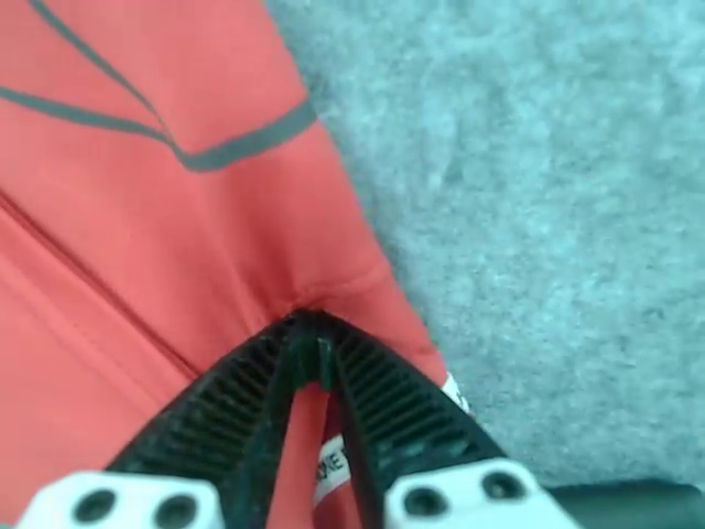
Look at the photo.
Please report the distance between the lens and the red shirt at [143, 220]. 113 mm
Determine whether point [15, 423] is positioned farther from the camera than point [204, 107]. yes
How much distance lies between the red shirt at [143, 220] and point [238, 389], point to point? 44 mm
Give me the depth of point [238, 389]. 99 mm
